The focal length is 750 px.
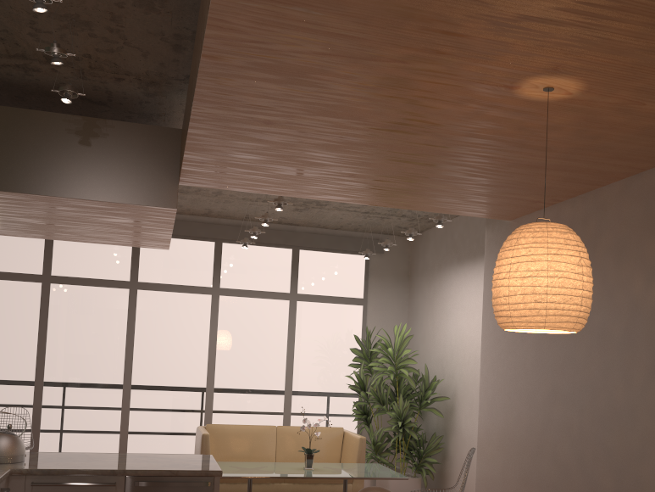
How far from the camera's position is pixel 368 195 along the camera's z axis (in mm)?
5398

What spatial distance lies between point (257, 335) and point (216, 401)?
3.28 feet

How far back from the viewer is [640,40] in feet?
8.93

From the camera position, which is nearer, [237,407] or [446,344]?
[446,344]

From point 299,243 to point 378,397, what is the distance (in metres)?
2.51

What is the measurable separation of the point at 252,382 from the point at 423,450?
254 centimetres

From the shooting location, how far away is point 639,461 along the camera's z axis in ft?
13.4

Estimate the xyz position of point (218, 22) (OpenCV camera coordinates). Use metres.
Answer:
(-0.39, -0.80, 2.82)

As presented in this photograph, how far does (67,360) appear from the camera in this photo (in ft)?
30.3

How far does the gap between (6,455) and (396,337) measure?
4.94 metres

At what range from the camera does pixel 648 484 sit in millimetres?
3966

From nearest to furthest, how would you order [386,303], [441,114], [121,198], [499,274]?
1. [499,274]
2. [441,114]
3. [121,198]
4. [386,303]

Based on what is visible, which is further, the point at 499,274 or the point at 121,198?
the point at 121,198

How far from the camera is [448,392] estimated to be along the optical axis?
865 centimetres

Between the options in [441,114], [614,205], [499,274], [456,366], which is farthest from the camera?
[456,366]

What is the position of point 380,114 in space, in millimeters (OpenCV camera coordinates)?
(256, -627, 3688)

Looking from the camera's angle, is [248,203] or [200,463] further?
[248,203]

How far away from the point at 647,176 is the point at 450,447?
495cm

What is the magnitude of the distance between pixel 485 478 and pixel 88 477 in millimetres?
3168

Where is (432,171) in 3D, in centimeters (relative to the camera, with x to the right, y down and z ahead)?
(65, -45, 466)

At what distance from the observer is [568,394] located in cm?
487

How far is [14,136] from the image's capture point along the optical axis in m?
5.21

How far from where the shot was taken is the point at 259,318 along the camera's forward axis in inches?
387
